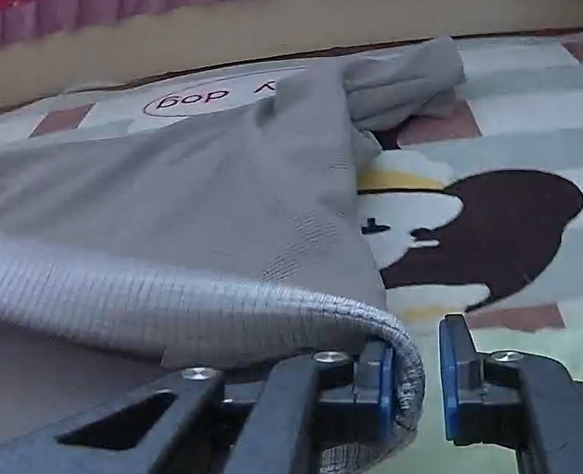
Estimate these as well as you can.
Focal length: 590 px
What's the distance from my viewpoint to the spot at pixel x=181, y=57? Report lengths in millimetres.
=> about 689 millimetres
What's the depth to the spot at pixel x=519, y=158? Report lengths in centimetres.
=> about 43.0 centimetres
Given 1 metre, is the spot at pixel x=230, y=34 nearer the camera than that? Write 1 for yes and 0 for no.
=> 1
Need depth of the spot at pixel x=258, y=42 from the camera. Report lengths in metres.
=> about 0.671 metres
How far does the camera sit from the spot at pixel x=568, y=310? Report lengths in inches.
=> about 11.9 inches
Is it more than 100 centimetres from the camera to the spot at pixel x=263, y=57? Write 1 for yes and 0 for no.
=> 0
